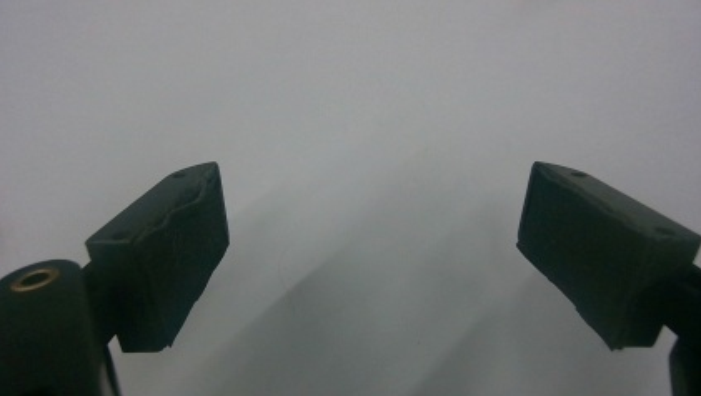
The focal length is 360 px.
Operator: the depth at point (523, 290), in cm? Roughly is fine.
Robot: 11 centimetres
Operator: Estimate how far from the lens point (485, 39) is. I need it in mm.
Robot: 174 millimetres
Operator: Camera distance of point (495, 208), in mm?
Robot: 124 millimetres
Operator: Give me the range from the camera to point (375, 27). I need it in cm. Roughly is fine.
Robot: 19 centimetres
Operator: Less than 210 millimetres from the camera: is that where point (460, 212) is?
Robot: Yes
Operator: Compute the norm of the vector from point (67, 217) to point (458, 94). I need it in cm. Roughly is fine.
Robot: 17 centimetres
